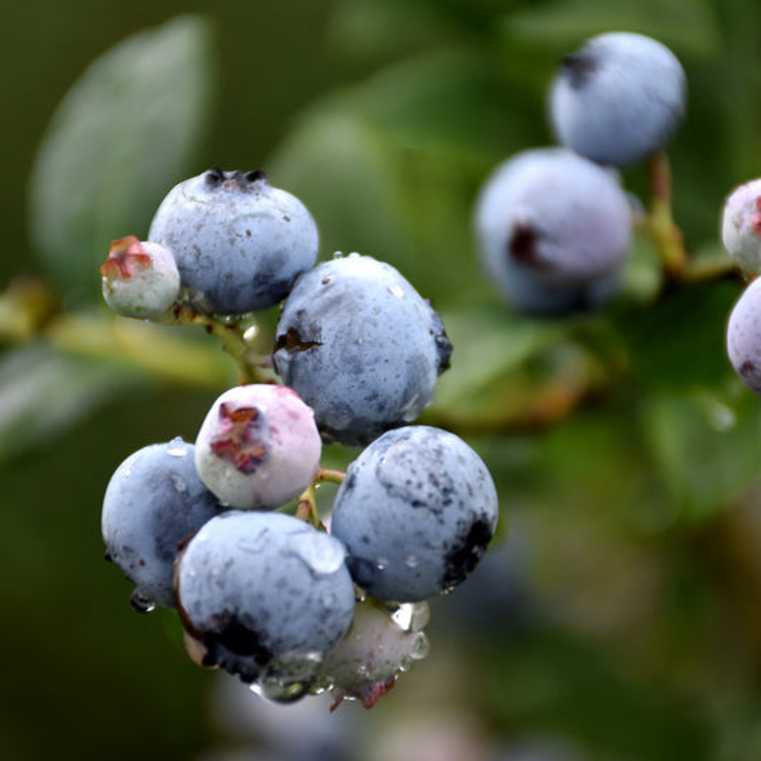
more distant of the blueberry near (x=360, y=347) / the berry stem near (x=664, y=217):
the berry stem
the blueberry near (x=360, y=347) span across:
1.3 cm
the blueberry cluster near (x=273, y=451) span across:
2.6 cm
